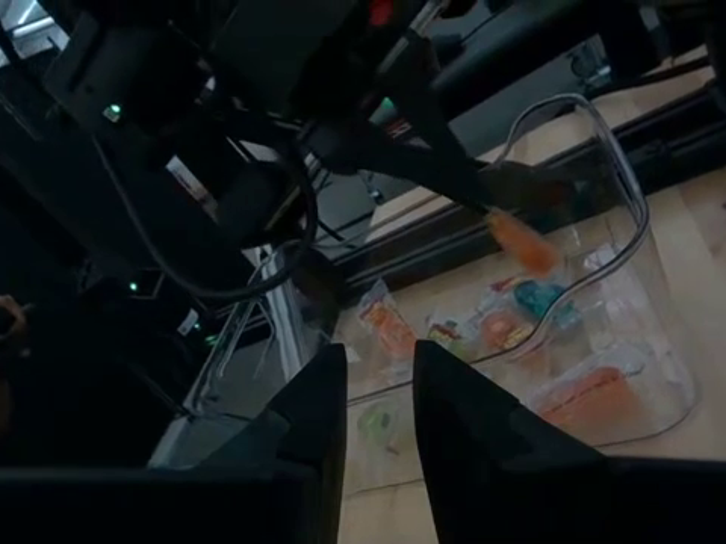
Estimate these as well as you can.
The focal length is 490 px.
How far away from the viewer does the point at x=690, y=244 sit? I'd say 11.7 inches.
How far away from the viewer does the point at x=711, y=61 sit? I'd say 12.9 inches.
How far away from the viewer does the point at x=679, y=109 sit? I'd say 14.2 inches.
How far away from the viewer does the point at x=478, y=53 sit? I'd say 24.3 inches.
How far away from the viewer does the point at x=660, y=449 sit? I'd say 8.8 inches.
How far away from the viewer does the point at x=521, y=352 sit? I'd say 11.9 inches.
